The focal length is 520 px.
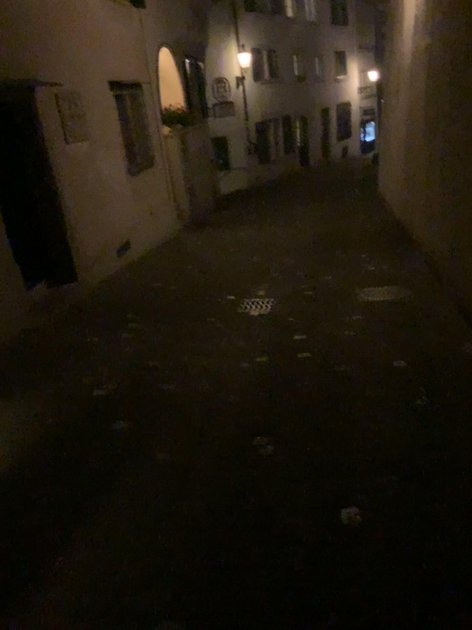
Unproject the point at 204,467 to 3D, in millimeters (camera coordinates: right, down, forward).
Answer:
(-155, 798, 2609)

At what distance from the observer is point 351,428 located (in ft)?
9.09

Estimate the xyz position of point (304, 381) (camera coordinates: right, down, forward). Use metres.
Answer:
(0.46, 0.48, 3.45)

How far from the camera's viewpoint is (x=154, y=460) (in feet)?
8.91

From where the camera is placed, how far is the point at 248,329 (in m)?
4.55

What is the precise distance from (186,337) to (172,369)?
68 cm

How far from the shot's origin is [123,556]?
2064 millimetres

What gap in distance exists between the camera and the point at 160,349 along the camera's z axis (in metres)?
4.28

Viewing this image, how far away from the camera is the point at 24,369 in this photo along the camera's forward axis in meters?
4.03

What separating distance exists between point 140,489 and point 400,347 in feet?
7.17

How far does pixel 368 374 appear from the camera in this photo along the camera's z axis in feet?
11.1

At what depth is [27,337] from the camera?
484 cm

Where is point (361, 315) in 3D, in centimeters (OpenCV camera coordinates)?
(109, 6, 448)

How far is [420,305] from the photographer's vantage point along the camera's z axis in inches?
176
